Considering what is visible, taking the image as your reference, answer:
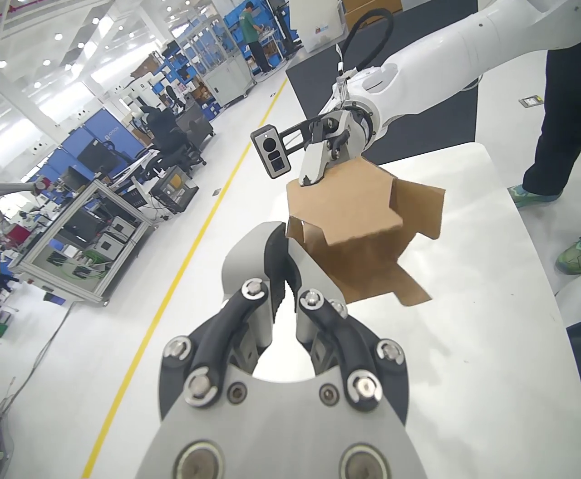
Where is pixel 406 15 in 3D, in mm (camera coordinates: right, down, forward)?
(445, -818, 704)

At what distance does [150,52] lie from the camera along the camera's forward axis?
5756 mm

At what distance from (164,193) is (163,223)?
46.7 cm

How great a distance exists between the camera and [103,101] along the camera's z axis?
5566 mm

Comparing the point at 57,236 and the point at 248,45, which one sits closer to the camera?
the point at 57,236

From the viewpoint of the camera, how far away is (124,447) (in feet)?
4.07

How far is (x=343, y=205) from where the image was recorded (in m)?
0.15

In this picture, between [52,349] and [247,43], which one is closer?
[52,349]

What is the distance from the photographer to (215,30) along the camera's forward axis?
480.0cm

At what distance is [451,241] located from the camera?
15.80 inches

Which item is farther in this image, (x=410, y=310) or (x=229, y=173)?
(x=229, y=173)

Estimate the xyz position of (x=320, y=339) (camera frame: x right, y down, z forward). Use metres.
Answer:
(0.014, 0.038, 0.083)

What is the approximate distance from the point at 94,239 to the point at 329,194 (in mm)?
3378

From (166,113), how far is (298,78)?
358.5cm

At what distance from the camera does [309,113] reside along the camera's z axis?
1.06 metres

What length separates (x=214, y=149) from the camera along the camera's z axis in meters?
3.84

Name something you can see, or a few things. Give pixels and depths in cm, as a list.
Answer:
- carton (344, 213): 14.7 cm

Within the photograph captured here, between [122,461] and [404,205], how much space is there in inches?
80.39
